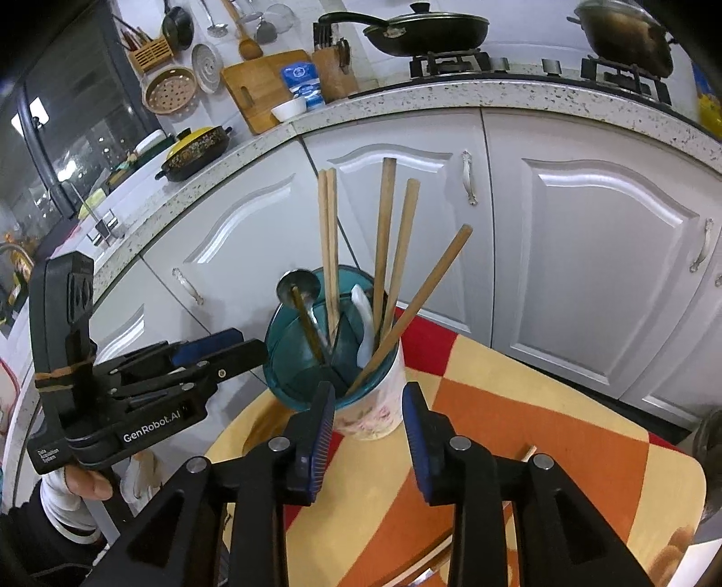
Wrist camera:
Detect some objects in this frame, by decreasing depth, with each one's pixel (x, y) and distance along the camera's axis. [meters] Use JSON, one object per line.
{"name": "white bowl", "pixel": [284, 112], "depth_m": 0.636}
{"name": "metal cooking pot", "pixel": [194, 151], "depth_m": 0.608}
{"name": "wooden chopstick", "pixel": [332, 291], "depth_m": 0.246}
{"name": "metal ladle", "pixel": [308, 285], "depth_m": 0.242}
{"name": "wooden chopstick", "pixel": [388, 173], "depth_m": 0.161}

